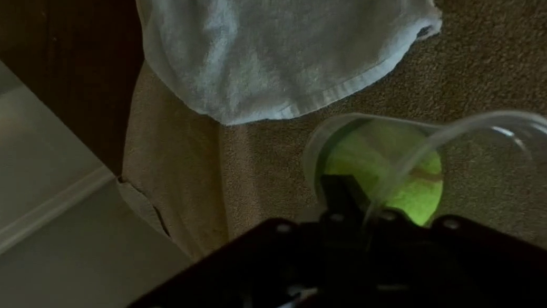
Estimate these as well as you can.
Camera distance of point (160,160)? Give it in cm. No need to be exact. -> Approximately 64 centimetres
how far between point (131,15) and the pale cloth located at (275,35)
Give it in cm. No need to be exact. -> Approximately 24 centimetres
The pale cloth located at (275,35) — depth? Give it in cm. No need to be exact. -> Approximately 38 centimetres
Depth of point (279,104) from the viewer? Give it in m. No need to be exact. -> Approximately 0.42 metres
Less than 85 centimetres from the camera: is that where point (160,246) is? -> No
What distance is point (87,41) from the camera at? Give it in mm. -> Approximately 600 millimetres
